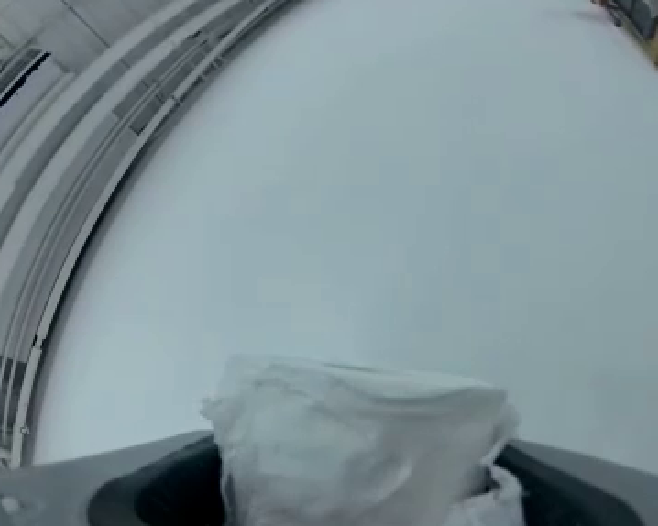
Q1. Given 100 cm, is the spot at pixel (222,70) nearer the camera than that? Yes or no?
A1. No

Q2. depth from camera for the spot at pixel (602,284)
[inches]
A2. Approx. 9.2 in

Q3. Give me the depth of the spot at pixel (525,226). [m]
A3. Approx. 0.313 m

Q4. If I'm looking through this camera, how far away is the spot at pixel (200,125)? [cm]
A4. Approx. 119.4 cm

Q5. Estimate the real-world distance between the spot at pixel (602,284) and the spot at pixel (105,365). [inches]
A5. Approx. 42.8 in

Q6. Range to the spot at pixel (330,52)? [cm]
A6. Approx. 94.7 cm

